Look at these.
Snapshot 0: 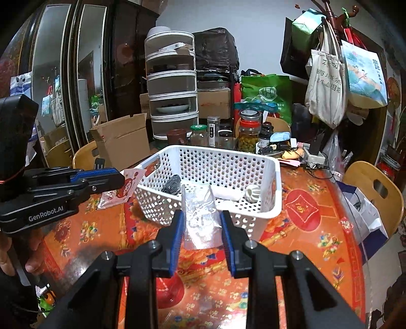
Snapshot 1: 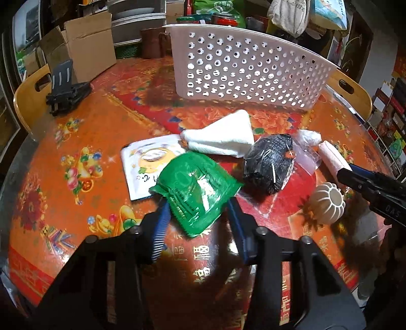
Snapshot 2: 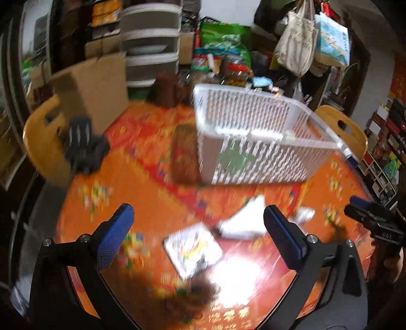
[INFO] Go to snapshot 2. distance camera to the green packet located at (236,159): 0.223 meters
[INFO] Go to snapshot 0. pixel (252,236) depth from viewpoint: 0.239 meters
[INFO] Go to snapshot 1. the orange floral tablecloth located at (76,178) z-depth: 0.143 meters
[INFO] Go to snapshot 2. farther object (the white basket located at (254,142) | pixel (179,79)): pixel (179,79)
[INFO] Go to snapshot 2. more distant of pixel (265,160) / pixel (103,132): pixel (103,132)
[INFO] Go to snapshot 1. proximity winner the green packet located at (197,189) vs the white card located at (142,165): the green packet
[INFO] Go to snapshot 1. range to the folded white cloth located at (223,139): 0.156 meters
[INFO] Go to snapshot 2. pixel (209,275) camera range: 0.173 meters
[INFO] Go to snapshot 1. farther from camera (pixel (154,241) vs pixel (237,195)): pixel (237,195)
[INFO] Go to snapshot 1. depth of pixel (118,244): 0.065 meters
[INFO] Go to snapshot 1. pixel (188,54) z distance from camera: 0.166 meters
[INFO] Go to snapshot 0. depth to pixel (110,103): 0.887 meters
